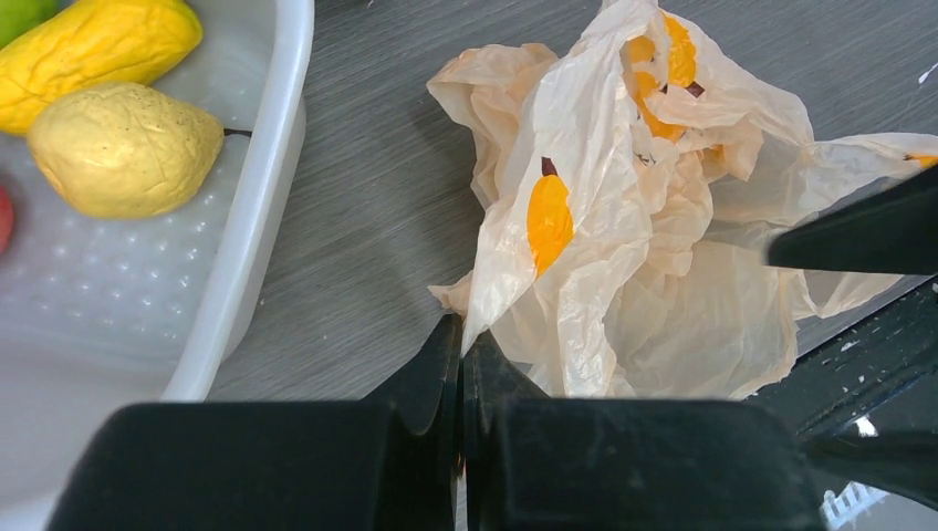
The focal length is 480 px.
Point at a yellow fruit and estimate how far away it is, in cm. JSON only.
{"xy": [125, 144], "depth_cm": 22.8}
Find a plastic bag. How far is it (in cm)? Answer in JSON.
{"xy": [653, 165], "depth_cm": 21.5}
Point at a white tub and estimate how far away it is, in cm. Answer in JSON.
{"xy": [128, 293], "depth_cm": 29.1}
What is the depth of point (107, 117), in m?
0.226
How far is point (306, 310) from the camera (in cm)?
31.1
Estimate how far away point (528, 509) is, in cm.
3.0
